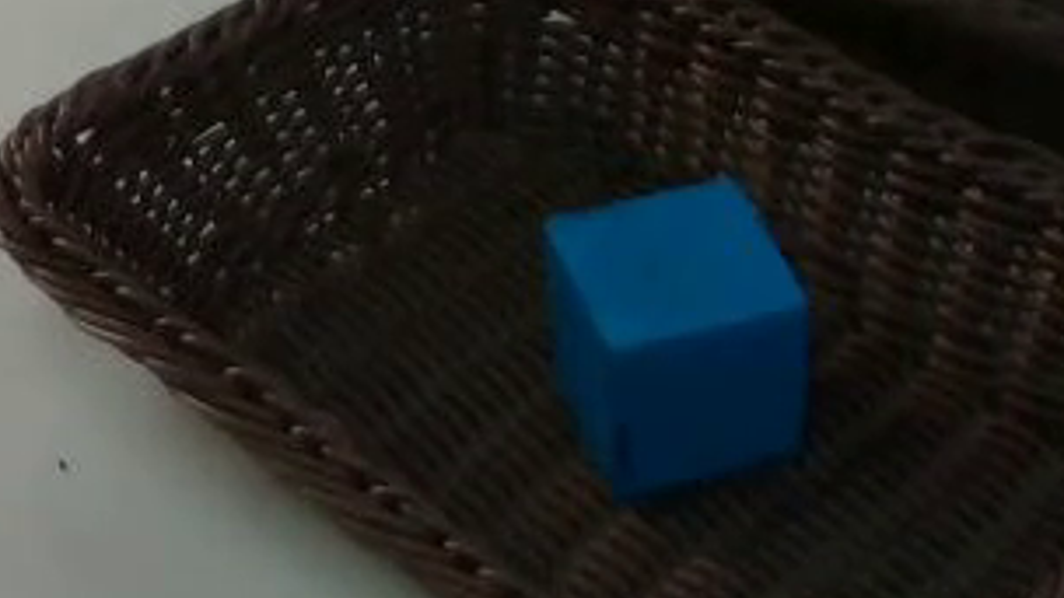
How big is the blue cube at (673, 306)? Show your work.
Real size ≈ 6.8 cm
Endpoints: (649, 197), (713, 477)
Apparent size = √((713 − 649)² + (477 − 197)²) = 287 px
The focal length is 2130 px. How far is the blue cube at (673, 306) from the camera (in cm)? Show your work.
Distance from the camera = focal length × real size / apparent size = 2130 × 6.8 / 287 = 50.5 cm
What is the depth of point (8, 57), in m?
0.652
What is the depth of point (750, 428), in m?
0.505
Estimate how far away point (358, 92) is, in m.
0.586
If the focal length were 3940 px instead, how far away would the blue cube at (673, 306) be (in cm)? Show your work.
Distance from the camera = focal length × real size / apparent size = 3940 × 6.8 / 287 = 93.4 cm
